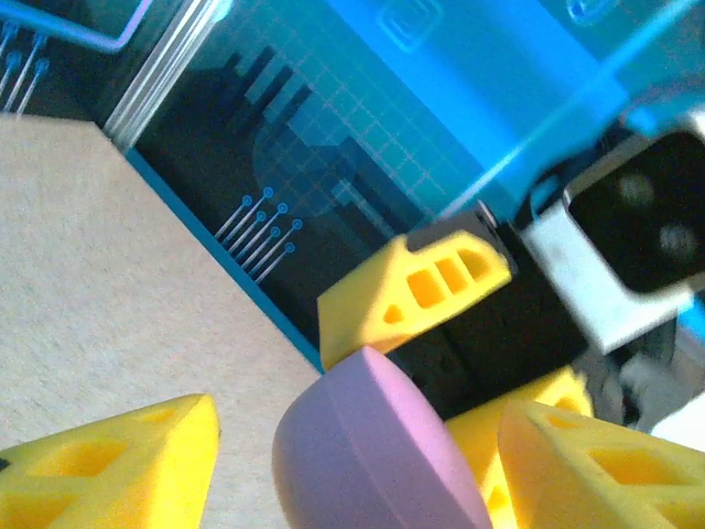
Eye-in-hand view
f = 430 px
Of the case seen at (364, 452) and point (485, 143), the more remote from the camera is point (485, 143).
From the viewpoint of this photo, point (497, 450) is 100 mm away.
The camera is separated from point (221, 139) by 726 mm.
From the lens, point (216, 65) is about 701 mm away.
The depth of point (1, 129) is 565 mm.
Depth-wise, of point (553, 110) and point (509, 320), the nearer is point (509, 320).
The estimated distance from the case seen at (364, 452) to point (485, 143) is 612 mm.
